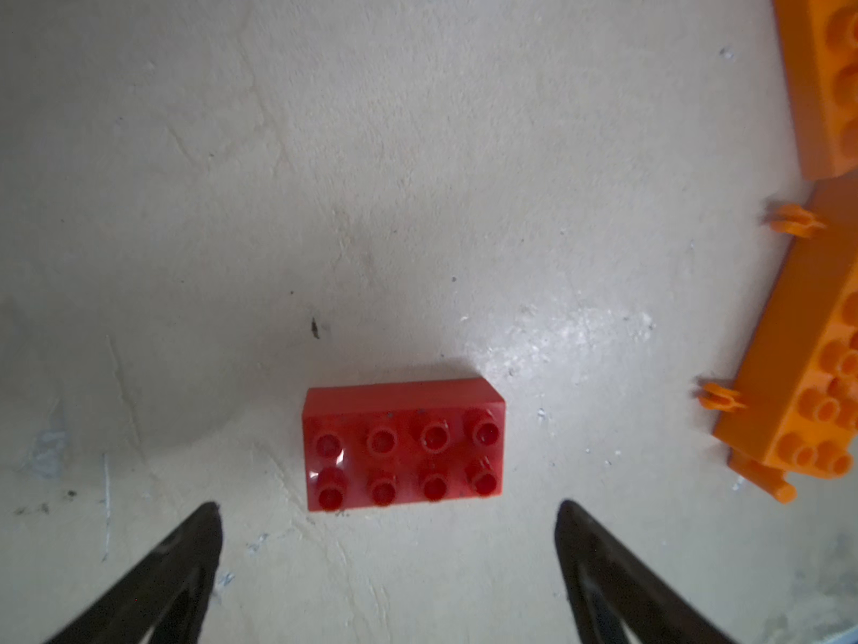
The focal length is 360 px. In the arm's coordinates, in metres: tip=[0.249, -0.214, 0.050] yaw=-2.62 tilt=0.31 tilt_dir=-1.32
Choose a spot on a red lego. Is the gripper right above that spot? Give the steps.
Red lego: pixel (405, 441)
Spot straight below the gripper: (379, 476)
Error right in the image ≈ 0.009 m
Error up in the image ≈ 0.010 m
Image right, in the arm's axes = (cos(yaw), sin(yaw)) = (cos(-2.62), sin(-2.62)) = (-0.867, -0.498)
Image up, in the arm's axes = (-sin(yaw), cos(yaw)) = (0.498, -0.867)
Move = error right · image right + error up · image up = 0.009 · (-0.867, -0.498) + 0.010 · (0.498, -0.867) = (-0.003, -0.013) m
Goal = tip + move = (0.249, -0.214) + (-0.003, -0.013) = (0.246, -0.227) m
Length of the move = √((-0.003)² + (-0.013)²) = 0.013 m
Lined up (within 0.02 m)? 0.013 < 0.02, so yes
